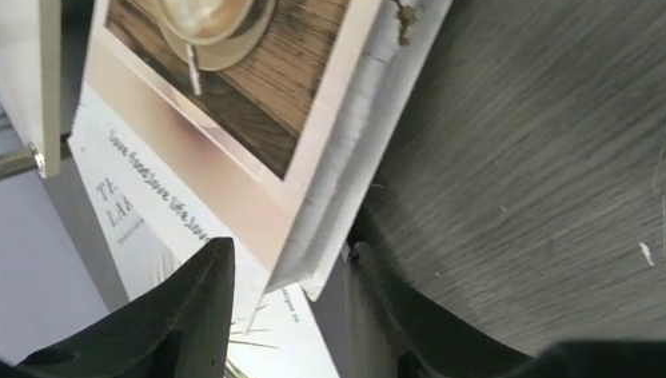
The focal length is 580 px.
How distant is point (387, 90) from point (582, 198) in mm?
80

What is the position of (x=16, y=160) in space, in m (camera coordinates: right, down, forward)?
(-0.296, -0.026, 0.521)

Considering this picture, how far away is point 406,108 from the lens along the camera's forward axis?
9.97 inches

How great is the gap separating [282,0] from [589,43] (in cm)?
9.9

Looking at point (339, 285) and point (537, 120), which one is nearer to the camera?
point (537, 120)

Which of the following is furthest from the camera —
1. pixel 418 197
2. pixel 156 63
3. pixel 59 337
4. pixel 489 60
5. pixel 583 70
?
pixel 59 337

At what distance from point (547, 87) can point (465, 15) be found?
4.1 centimetres

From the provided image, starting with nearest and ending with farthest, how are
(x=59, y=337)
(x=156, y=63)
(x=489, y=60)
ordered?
1. (x=489, y=60)
2. (x=156, y=63)
3. (x=59, y=337)

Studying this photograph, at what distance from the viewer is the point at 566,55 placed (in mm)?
193

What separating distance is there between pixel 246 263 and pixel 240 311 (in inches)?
0.83

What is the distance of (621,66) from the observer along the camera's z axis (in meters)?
0.182

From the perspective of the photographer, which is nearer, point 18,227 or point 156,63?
point 156,63

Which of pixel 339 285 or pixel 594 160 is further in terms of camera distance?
pixel 339 285

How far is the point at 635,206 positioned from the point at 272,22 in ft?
0.441

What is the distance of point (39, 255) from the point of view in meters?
0.897

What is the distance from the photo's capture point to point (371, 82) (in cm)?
18.0

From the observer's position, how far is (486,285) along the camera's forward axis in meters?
0.256

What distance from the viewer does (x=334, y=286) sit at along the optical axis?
28.1 centimetres

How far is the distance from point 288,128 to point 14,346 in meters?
0.817

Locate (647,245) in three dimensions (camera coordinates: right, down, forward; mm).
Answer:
(104, 18, 197)

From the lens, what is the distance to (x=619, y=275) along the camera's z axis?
0.208 metres

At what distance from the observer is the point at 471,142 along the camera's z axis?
23.5 centimetres

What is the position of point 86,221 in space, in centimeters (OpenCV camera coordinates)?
(-32.2, 4.2, 73.5)
